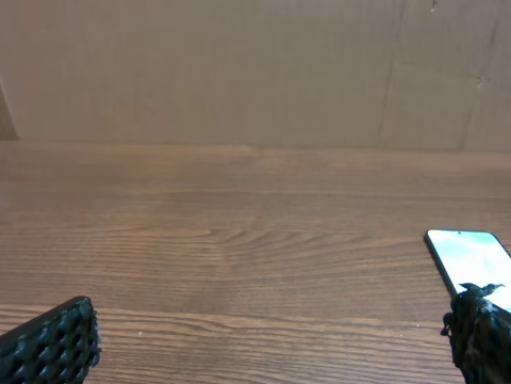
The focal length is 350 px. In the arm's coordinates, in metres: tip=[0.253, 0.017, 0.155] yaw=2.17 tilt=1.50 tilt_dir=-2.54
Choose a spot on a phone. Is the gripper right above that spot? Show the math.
Phone: pixel (472, 257)
Spot straight below the gripper: below the image
Gap right in the image ≈ 0.218 m
Gap up in the image ≈ 0.207 m
Image right, in the arm's axes = (cos(yaw), sin(yaw)) = (cos(2.17), sin(2.17)) = (-0.564, 0.826)
Image up, in the arm's axes = (-sin(yaw), cos(yaw)) = (-0.826, -0.564)
Move = gap right × image right + gap up × image up = 0.218 × (-0.564, 0.826) + 0.207 × (-0.826, -0.564) = (-0.294, 0.063) m
Target = tip + move = (0.253, 0.017) + (-0.294, 0.063) = (-0.041, 0.080) m
Distance to move = √((-0.294)² + 0.063²) = 0.301 m
Lined up (within 0.02 m)? 0.301 ≥ 0.02, so no
